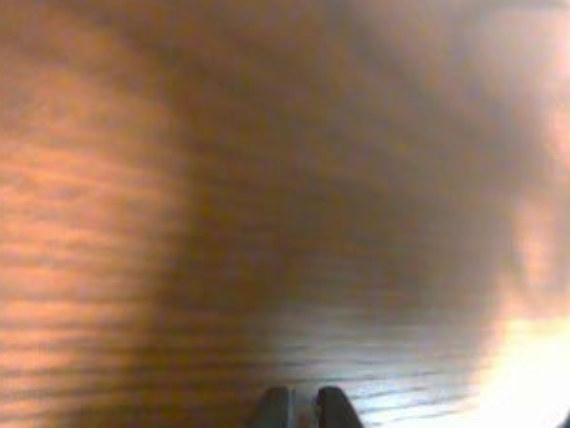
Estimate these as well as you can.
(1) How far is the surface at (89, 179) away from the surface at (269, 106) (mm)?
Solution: 60
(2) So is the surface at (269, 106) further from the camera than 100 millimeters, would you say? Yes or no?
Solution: Yes
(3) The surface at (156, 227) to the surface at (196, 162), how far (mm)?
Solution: 21
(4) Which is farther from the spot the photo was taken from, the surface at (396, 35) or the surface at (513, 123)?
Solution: surface at (513, 123)
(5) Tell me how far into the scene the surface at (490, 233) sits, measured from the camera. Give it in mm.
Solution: 291
